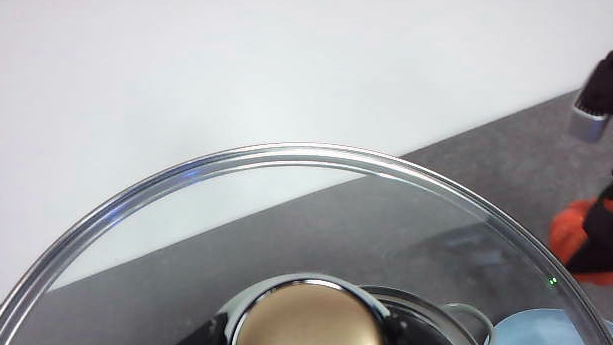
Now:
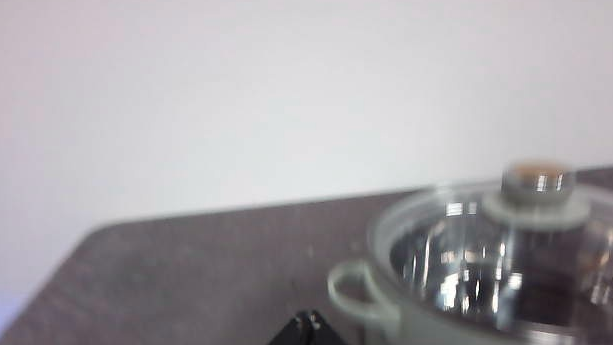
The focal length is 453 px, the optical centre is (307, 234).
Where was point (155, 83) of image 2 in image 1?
out of view
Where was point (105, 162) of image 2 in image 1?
out of view
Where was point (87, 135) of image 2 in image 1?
out of view
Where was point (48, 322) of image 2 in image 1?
out of view
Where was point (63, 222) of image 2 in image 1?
out of view
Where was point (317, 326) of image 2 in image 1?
on the gripper
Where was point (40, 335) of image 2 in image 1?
out of view
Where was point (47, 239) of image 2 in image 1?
out of view
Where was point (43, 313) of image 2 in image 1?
out of view
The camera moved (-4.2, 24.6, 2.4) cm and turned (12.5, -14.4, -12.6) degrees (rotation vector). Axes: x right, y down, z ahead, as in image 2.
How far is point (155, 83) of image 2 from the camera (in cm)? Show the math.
Same point in image 1: out of view, so can't triangulate
Estimated depth ≈ 71.6 cm
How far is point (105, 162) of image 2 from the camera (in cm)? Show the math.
Same point in image 1: out of view, so can't triangulate
Estimated depth ≈ 76.7 cm
